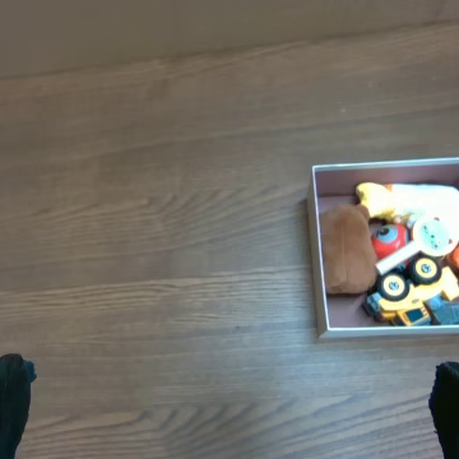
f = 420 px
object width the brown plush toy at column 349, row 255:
0.06 m
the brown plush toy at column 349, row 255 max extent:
0.10 m
